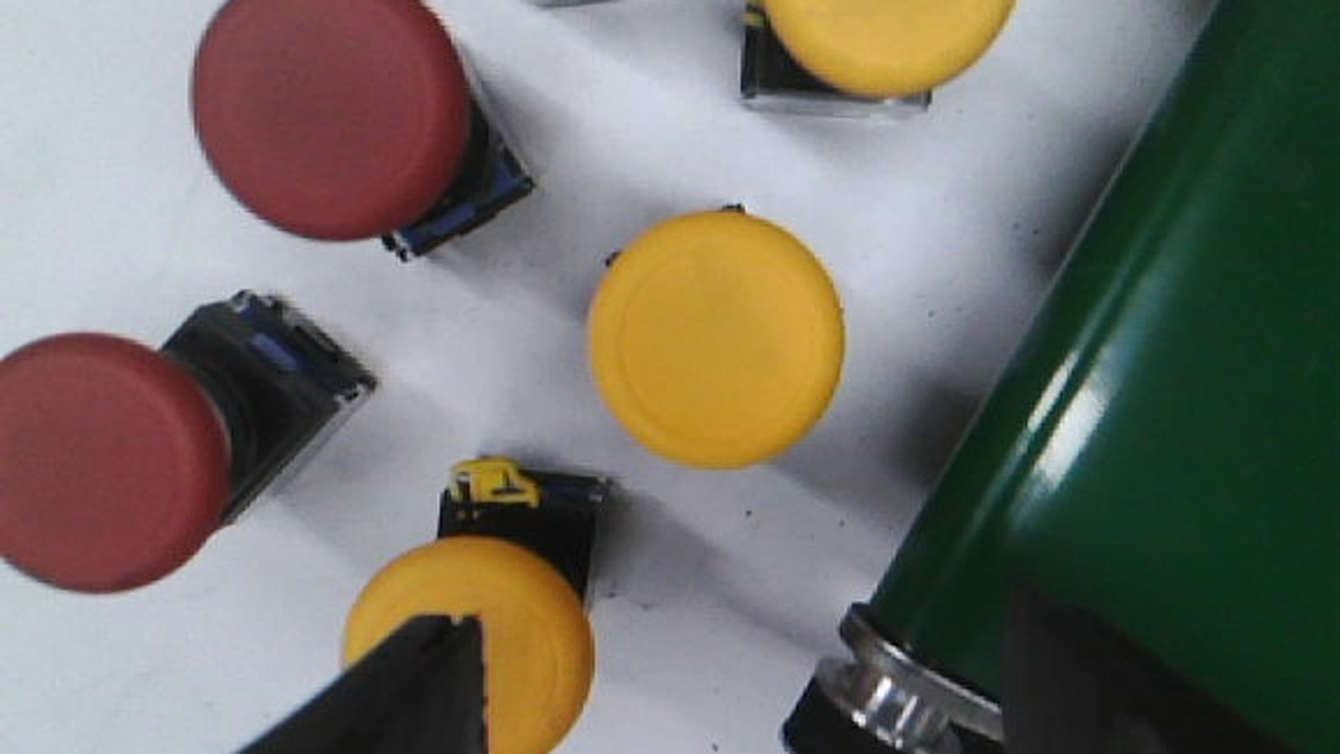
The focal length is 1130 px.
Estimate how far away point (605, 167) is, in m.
0.237
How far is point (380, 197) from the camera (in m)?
0.163
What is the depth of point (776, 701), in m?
0.256
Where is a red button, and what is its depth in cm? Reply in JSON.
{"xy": [332, 86], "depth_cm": 16.1}
